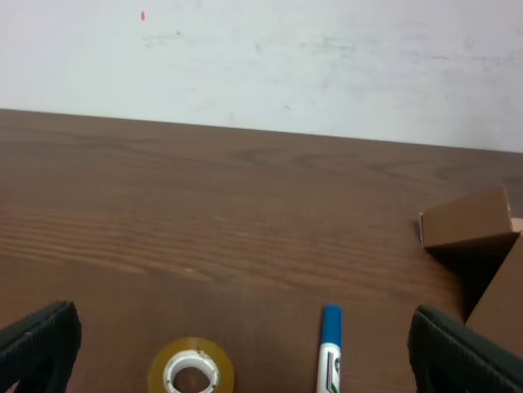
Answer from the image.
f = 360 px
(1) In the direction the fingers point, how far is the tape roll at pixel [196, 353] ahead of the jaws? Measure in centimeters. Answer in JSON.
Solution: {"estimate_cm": 9.7}
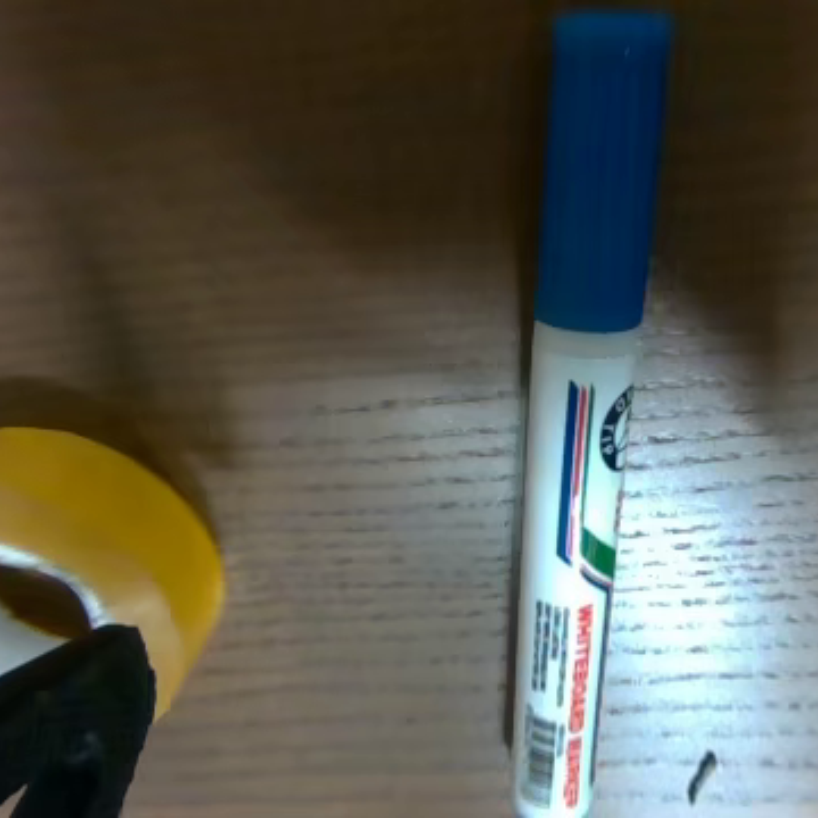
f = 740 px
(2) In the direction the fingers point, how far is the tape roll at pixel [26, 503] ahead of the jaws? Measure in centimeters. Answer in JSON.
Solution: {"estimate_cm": 1.9}
